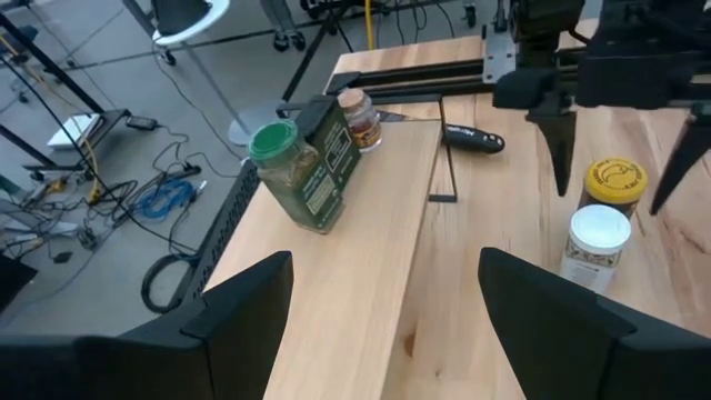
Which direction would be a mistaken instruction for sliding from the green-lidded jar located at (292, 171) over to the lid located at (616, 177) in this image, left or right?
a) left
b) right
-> a
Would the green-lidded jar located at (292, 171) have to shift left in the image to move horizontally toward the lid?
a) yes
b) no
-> b
